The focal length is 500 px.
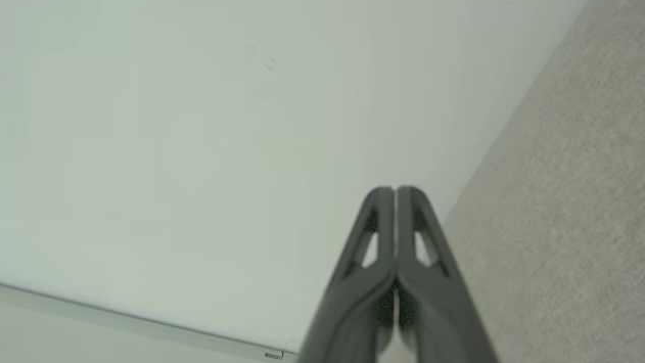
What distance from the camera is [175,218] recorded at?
0.85 metres

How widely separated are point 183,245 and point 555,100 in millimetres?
704

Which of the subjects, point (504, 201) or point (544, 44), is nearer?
point (504, 201)

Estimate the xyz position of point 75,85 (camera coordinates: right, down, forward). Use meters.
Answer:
(-0.332, -0.131, 0.725)

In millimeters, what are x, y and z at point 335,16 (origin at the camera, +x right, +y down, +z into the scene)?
(17, -193, 591)

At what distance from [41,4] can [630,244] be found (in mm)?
703

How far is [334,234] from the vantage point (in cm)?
81.1

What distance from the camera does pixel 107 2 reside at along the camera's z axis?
2.100ft

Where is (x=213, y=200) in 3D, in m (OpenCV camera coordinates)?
(-0.167, 0.030, 0.816)

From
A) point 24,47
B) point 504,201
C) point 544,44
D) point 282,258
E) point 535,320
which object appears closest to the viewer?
point 535,320

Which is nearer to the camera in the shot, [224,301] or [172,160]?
[172,160]

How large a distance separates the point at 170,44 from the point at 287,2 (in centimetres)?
16.7

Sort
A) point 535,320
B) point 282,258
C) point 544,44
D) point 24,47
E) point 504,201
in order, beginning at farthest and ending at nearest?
point 282,258 > point 24,47 > point 544,44 > point 504,201 > point 535,320

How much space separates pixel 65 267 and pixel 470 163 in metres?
0.75

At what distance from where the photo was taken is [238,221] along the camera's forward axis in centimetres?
83.4

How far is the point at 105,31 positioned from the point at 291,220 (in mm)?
366

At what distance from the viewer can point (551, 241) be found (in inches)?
11.27

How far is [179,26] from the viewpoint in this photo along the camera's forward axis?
0.64 m

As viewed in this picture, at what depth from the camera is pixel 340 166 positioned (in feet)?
2.38

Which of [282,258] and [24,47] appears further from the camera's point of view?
[282,258]

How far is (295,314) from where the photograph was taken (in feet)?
3.19

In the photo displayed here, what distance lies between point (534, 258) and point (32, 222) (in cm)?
87.6

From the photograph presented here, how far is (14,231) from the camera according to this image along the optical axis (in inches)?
36.98
